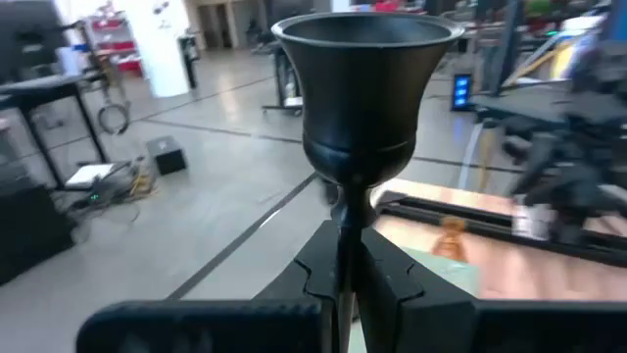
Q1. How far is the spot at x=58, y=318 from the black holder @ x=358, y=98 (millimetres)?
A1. 2170 mm.

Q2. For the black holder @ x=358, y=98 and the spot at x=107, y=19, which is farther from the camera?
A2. The spot at x=107, y=19.

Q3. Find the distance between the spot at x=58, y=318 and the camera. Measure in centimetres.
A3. 161.4 cm.

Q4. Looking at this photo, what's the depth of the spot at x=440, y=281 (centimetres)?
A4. 6.5 cm.

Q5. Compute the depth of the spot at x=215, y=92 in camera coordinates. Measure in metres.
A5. 5.438 m.

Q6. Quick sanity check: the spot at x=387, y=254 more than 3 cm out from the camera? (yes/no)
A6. Yes.

